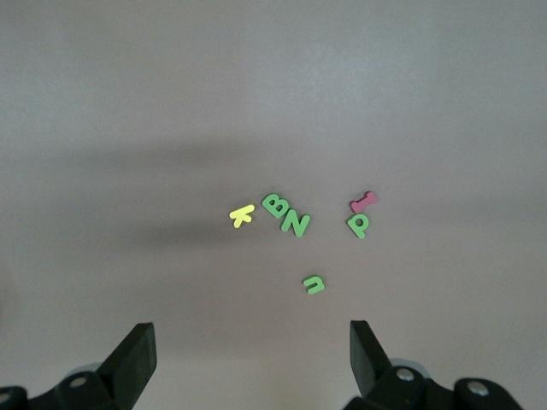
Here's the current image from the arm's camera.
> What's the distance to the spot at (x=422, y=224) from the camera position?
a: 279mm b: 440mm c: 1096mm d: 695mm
b: 440mm
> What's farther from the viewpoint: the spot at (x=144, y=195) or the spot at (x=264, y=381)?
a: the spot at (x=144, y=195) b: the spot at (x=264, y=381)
b: the spot at (x=264, y=381)
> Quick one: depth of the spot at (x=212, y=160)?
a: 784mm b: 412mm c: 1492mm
b: 412mm
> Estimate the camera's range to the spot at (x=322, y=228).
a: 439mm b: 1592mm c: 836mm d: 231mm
a: 439mm
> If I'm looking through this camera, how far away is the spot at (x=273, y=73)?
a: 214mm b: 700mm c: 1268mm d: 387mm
d: 387mm
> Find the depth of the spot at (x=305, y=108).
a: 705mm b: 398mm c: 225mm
b: 398mm
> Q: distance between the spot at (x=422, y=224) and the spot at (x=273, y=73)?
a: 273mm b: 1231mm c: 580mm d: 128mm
a: 273mm
